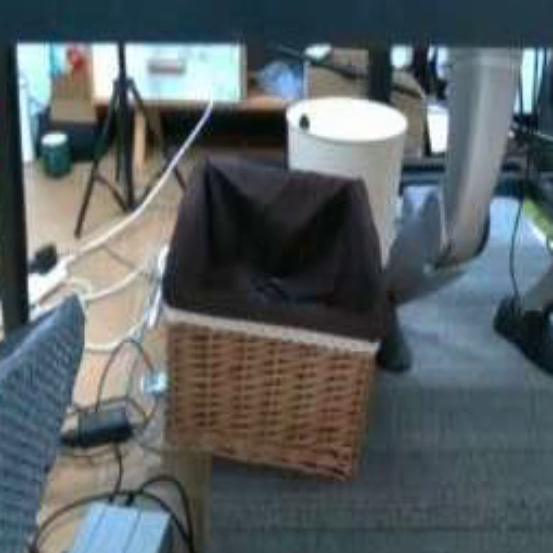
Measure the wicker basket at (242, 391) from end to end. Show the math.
Physical span: about 28.6 cm
Endpoints: (171, 379), (366, 412)
Span in the image = sqrt((366 - 171)^2 + (412 - 379)^2) = 198 px
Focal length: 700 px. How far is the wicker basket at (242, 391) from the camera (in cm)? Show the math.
Depth = focal length * physical span / span in the image = 700 * 28.6 / 198 = 101.1 cm
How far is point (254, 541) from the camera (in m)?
1.043
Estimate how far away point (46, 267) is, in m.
1.731
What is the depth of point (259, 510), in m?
1.031
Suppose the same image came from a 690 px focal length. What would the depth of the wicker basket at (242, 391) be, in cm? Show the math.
Depth = focal length * physical span / span in the image = 690 * 28.6 / 198 = 99.7 cm
